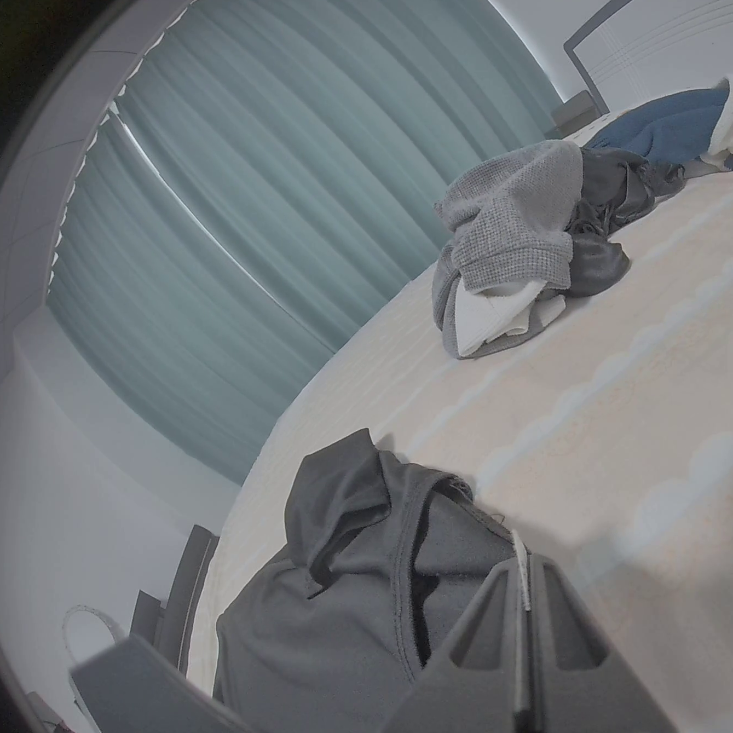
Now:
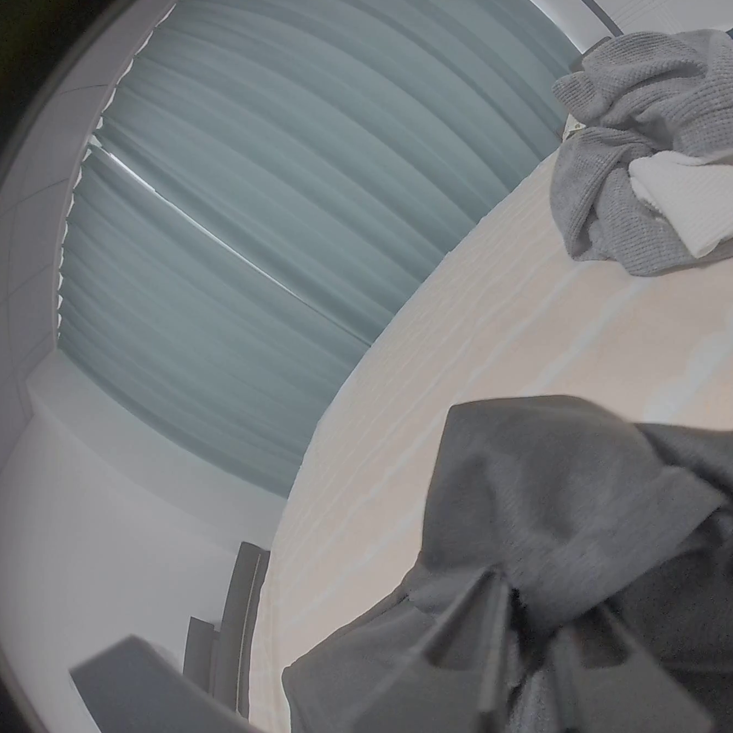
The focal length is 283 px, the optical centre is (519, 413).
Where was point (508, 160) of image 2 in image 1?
hidden
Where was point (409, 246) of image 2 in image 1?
[380, 266]
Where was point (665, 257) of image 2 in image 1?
[455, 351]
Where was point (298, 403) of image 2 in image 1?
[262, 397]
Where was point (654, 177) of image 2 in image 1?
[457, 296]
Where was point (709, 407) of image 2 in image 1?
[426, 448]
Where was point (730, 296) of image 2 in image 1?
[470, 383]
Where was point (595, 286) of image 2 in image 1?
[435, 359]
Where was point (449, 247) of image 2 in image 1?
[415, 270]
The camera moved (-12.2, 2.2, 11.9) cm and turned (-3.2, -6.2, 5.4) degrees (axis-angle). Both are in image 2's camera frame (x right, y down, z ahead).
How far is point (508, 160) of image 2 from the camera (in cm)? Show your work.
Same point in image 1: hidden, so can't triangulate
Depth ≈ 97.5 cm
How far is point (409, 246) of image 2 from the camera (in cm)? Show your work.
Same point in image 1: (380, 266)
Lens distortion: too large to triangulate
Depth ≈ 109.5 cm
